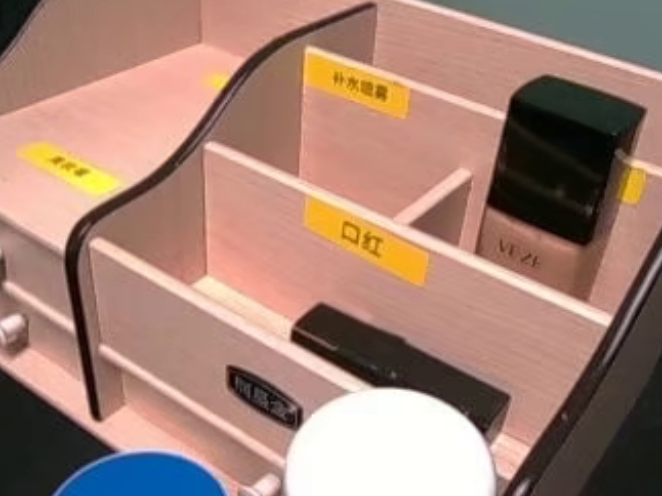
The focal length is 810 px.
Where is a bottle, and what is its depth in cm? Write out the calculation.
Location: (570, 132)
Opposite edges: (497, 164), (614, 201)
Size in pixels = sqrt((614 - 497)**2 + (201 - 164)**2) = 123 px
Physical size ~ 3.9 cm
Depth = focal length * physical size / size in pixels = 810 * 3.9 / 123 = 25.7 cm
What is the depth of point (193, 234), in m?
0.313
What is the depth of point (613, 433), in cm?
33.0
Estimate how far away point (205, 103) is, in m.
0.372
